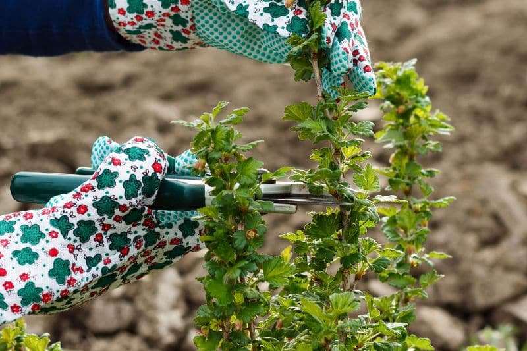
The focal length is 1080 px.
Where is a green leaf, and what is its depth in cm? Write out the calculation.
Location: (322, 226)
Edge pixels: (304, 233), (338, 219)
Span in the image = sqrt((338 - 304)^2 + (233 - 219)^2) = 37 px
Actual span: about 2.2 cm
Distance from the camera = focal length * actual span / span in the image = 1080 * 2.2 / 37 = 64.2 cm
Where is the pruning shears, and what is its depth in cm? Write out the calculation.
Location: (165, 193)
Edge pixels: (12, 183), (350, 204)
Span in the image = sqrt((350 - 12)^2 + (204 - 183)^2) = 339 px
Actual span: about 20.7 cm
Distance from the camera = focal length * actual span / span in the image = 1080 * 20.7 / 339 = 65.9 cm
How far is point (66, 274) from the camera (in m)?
0.643
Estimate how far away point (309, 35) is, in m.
0.639
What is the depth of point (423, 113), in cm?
76.3
